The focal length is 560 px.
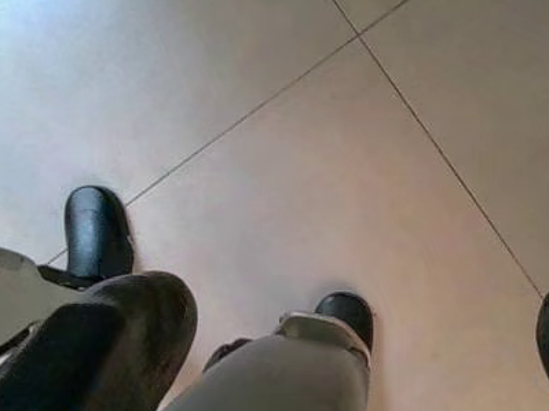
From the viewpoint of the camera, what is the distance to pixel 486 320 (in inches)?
22.58

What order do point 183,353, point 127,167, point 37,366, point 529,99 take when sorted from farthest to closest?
point 127,167 > point 529,99 > point 183,353 > point 37,366

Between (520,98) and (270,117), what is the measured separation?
0.265 m

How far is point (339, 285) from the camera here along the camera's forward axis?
0.606 metres

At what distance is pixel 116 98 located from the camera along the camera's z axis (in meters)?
0.651

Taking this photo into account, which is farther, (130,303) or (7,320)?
(7,320)

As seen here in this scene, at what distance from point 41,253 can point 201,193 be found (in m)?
0.205

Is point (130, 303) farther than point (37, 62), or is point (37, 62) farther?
point (37, 62)

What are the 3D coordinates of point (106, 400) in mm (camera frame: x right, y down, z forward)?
(-20, 24, 69)

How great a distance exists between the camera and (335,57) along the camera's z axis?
1.980 ft

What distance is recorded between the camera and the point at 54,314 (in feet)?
0.253

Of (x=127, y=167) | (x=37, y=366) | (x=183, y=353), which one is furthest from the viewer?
(x=127, y=167)

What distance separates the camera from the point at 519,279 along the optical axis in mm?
566

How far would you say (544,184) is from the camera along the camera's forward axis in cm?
56.0

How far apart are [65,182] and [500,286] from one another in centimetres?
49.9

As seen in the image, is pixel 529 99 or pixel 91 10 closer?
pixel 529 99

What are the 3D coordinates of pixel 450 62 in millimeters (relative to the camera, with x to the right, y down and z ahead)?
(185, -150, 579)

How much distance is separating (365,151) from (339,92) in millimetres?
69

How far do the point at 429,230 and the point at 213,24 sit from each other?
323mm

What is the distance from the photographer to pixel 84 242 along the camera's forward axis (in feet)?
2.087

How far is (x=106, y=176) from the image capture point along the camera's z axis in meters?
0.655

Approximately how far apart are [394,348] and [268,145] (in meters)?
0.262

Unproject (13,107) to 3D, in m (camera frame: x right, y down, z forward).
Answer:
(-0.295, -0.109, 0.678)
